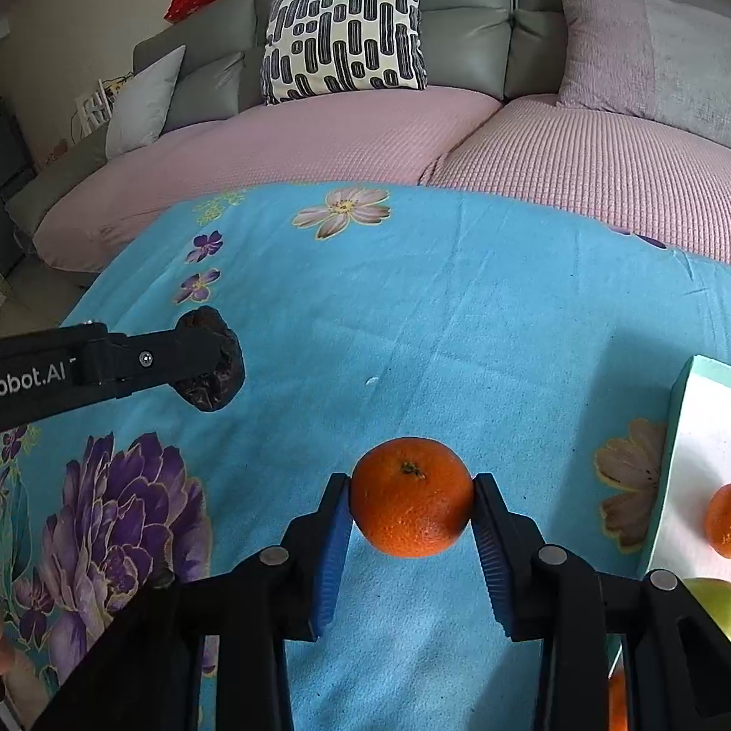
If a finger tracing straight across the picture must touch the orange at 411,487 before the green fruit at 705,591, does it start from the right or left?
Left
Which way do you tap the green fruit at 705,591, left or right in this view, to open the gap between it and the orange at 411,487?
Right
